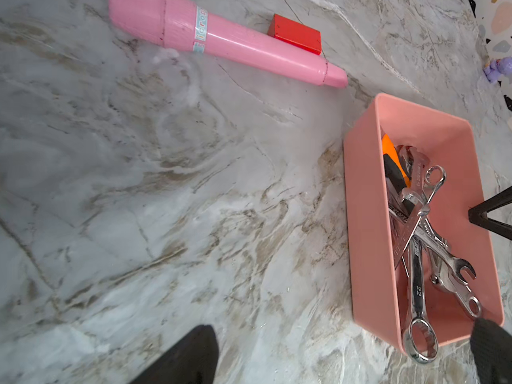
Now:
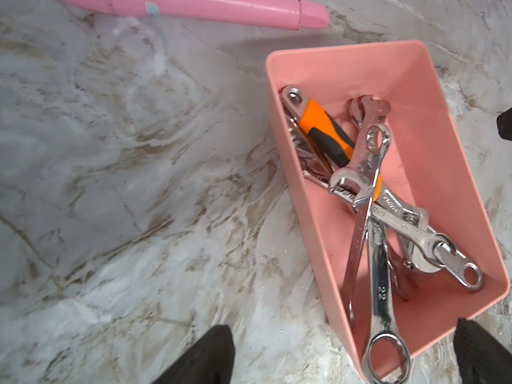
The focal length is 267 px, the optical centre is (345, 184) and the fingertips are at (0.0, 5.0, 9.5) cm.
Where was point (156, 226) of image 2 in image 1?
[168, 253]
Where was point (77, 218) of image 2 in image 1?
[89, 237]
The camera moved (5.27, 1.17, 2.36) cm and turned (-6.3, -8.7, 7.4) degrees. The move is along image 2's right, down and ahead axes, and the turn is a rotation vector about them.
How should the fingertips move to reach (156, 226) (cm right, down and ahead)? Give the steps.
In image 1: (168, 253)
Lens distortion: small
Without the rotation = (168, 253) rotated by (6.3, 8.7, -7.4) degrees = (232, 236)
Parallax in x = 232 - 156 = 76 px
Pixels from centre = 232 - 345 = -113 px
Depth = (focal length * move right - pixels from centre * move ahead) / parallax = (267 * 5.27 - (-113) * 2.36) / 76 = (1407.09 - (-266.68)) / 76 = 1673.77 / 76 = 22.0 cm
Right of the camera: about -15.5 cm
Down from the camera: about 3.2 cm
Offset = (right, down, depth) - fingertips = (-15.5, 3.2, 22.0) - (0.0, 5.0, 9.5) = (-15.5, -1.8, 12.5) cm
Would the fingertips close on that exact spot? no
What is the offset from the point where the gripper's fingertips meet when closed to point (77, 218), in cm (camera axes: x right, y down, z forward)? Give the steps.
In image 1: (89, 237)
Lens distortion: small
Without the rotation = (89, 237) rotated by (6.3, 8.7, -7.4) degrees = (167, 228)
Parallax in x = 167 - 77 = 90 px
Pixels from centre = 167 - 345 = -178 px
Depth = (focal length * move right - pixels from centre * move ahead) / parallax = (267 * 5.27 - (-178) * 2.36) / 90 = (1407.09 - (-420.08)) / 90 = 1827.17 / 90 = 20.3 cm
Right of the camera: about -20.4 cm
Down from the camera: about 2.4 cm
Offset = (right, down, depth) - fingertips = (-20.4, 2.4, 20.3) - (0.0, 5.0, 9.5) = (-20.4, -2.6, 10.8) cm
Would the fingertips close on that exact spot? no
